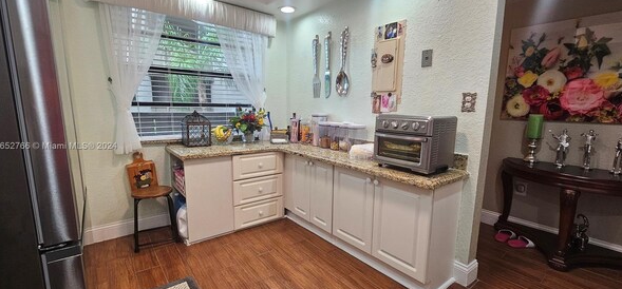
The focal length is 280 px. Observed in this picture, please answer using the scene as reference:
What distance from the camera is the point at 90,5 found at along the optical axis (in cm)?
229

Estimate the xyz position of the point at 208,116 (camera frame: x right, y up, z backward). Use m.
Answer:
(-1.11, 0.30, -3.07)

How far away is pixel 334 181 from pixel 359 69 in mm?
1089

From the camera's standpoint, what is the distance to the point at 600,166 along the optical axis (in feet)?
7.23

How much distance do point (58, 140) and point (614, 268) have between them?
10.9 feet

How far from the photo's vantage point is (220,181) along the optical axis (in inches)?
98.7

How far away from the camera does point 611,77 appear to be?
2118 millimetres

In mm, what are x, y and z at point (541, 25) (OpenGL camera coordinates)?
(2109, 1085, -2471)

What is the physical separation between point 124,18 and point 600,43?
3.90 m

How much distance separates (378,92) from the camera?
7.95ft

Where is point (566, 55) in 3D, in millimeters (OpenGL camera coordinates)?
(2227, 775, -2341)

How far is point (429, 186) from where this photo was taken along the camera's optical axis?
1.58 meters

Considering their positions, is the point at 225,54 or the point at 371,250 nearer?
the point at 371,250

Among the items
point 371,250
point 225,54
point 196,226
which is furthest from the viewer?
point 225,54

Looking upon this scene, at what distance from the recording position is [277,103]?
3466mm

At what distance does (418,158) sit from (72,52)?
8.92ft

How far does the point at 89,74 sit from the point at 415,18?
2.64 m

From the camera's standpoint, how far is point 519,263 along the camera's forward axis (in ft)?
7.04

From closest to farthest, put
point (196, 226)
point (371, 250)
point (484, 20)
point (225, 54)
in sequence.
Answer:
1. point (484, 20)
2. point (371, 250)
3. point (196, 226)
4. point (225, 54)

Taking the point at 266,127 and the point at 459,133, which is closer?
the point at 459,133

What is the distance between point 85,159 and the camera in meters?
2.38

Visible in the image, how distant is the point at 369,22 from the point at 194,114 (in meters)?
1.82

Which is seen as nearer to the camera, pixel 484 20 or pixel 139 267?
pixel 484 20
